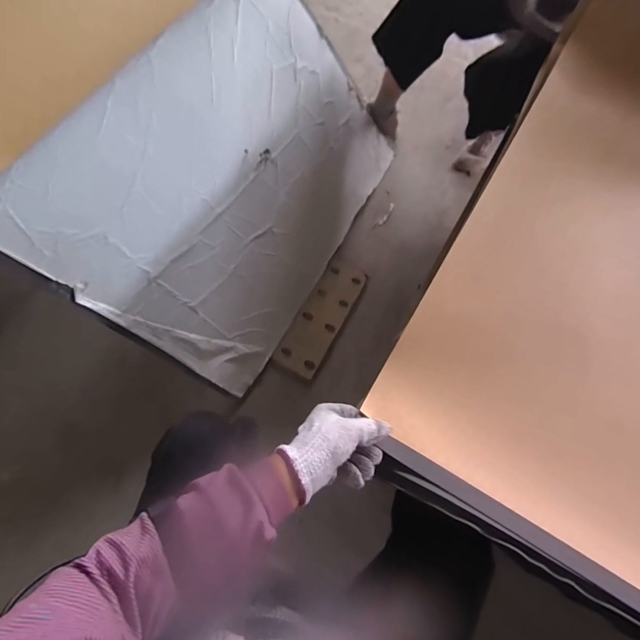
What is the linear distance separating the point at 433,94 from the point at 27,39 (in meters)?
1.311

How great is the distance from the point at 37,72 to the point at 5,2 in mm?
166

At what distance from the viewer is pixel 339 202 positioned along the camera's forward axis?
1.051 m

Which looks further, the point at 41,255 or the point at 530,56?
the point at 530,56

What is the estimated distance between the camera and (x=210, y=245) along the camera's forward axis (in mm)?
865

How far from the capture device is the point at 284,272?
0.976m

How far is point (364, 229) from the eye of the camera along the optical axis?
110.9cm

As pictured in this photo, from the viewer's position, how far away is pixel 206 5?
0.838 m

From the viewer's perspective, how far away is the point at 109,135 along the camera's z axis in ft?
2.347

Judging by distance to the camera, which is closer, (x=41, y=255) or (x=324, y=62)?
(x=41, y=255)

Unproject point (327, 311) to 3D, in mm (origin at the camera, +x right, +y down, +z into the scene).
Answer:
(22, -24, 1004)

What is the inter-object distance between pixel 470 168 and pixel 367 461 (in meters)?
1.136

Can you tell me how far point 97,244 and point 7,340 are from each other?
1.576 feet

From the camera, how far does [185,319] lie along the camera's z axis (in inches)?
33.04

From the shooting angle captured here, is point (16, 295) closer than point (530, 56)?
No

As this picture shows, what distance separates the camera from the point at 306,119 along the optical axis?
1.003 metres

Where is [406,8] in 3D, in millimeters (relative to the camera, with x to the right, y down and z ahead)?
(231, -828, 909)

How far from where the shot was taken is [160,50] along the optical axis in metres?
0.768

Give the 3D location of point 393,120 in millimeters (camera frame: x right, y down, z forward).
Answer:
(252, -685, 1175)

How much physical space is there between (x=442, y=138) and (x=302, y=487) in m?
1.344

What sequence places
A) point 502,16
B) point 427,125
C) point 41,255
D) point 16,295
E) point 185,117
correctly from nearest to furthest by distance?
point 41,255 → point 185,117 → point 502,16 → point 16,295 → point 427,125

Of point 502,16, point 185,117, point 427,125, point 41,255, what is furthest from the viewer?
point 427,125

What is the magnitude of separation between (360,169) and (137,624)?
115.2cm
